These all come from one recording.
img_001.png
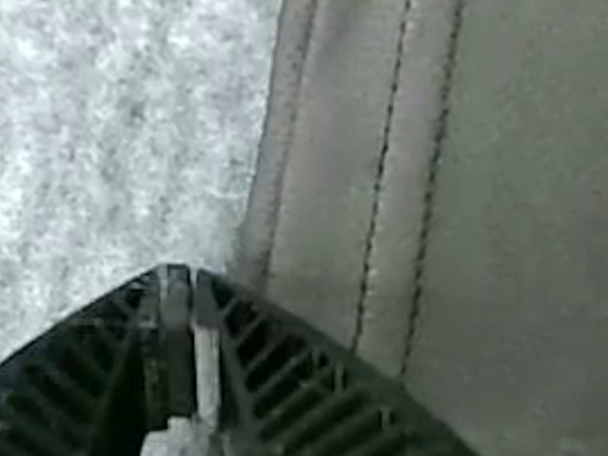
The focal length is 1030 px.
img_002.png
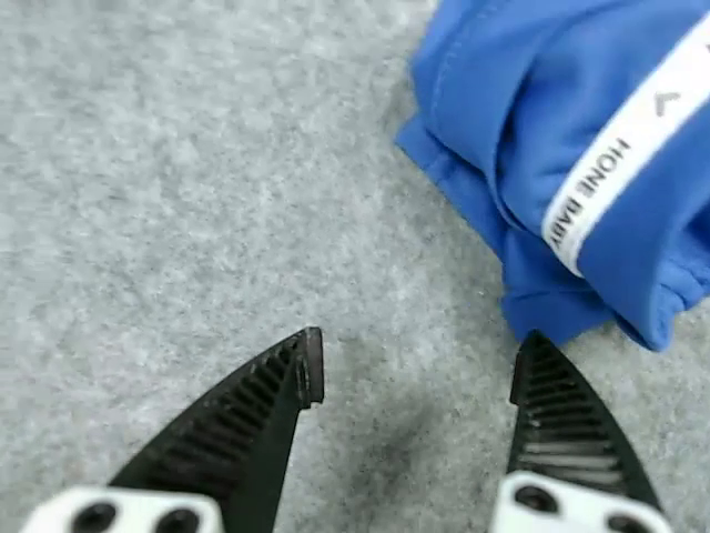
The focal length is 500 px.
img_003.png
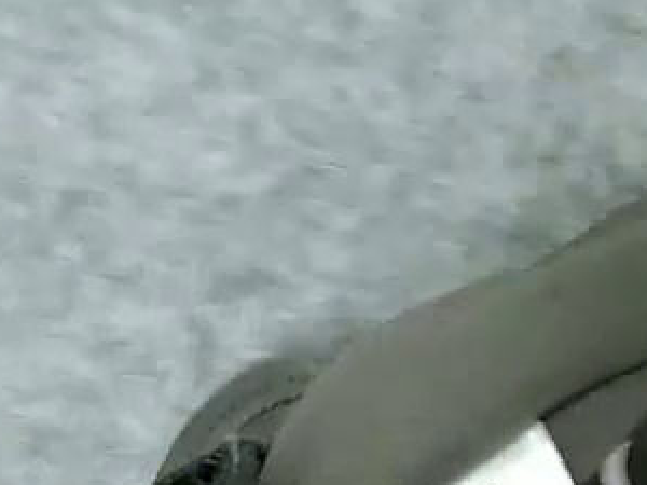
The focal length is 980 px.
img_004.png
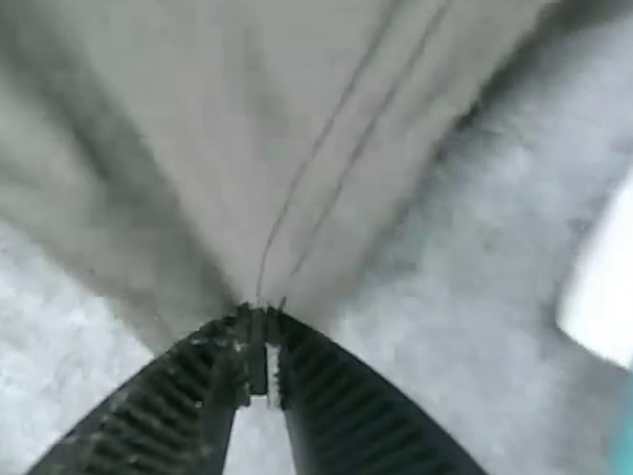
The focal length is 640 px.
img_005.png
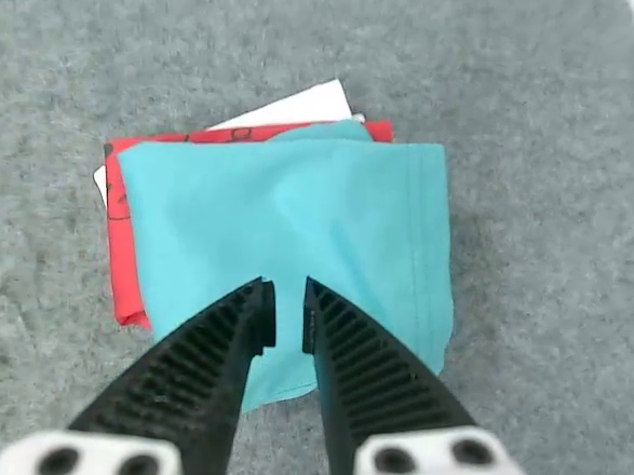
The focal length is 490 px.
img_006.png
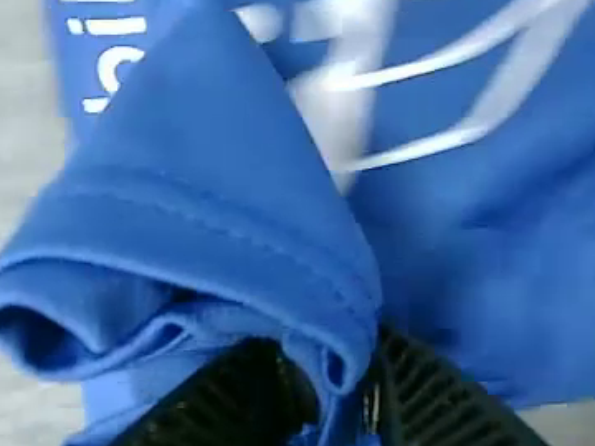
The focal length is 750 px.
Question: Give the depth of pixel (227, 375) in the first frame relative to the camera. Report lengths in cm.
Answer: The depth is 10.8 cm.

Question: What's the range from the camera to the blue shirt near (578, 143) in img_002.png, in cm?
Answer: 10.5 cm.

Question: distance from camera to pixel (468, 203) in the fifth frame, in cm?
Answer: About 33.3 cm from the camera.

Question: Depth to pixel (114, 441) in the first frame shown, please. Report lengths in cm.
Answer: Around 10.3 cm.

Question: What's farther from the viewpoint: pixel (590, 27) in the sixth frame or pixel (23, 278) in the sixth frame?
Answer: Pixel (590, 27) in the sixth frame is deeper.

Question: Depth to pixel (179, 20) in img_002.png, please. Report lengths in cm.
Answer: Approximately 13.7 cm.

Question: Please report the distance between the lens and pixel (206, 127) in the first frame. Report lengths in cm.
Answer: Close to 12.9 cm.

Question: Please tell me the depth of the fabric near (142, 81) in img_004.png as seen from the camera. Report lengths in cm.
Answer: Close to 14.3 cm.

